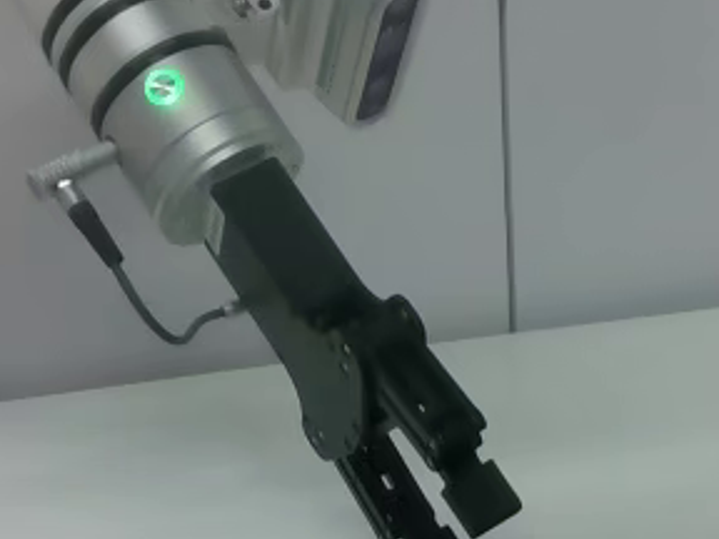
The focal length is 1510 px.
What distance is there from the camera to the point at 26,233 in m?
0.782

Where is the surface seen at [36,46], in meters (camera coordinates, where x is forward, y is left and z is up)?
(0.762, 0.158, 0.109)

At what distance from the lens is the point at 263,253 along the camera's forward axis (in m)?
0.497

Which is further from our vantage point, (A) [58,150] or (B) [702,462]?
(A) [58,150]

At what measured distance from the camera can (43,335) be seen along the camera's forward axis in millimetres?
796

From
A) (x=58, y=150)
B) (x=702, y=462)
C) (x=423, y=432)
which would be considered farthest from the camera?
(x=58, y=150)

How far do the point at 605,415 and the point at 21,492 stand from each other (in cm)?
26.6

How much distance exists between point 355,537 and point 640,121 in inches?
14.97

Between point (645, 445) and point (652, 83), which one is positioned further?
point (652, 83)

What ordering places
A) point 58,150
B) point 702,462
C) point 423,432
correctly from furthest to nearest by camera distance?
point 58,150 > point 702,462 > point 423,432

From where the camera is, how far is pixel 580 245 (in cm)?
87.3

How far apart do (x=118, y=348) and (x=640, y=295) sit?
30.6 cm

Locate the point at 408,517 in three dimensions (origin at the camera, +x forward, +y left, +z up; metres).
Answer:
(0.524, -0.017, -0.087)

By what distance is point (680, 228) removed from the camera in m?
0.886

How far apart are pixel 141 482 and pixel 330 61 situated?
0.212 metres

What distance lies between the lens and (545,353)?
80.6cm

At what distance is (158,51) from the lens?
51.3 cm

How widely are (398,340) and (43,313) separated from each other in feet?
1.169

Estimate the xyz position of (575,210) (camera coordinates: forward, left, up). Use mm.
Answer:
(867, -124, 34)

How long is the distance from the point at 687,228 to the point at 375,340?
0.449m

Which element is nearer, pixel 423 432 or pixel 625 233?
pixel 423 432

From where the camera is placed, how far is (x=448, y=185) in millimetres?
844

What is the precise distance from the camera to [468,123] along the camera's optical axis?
0.839 meters
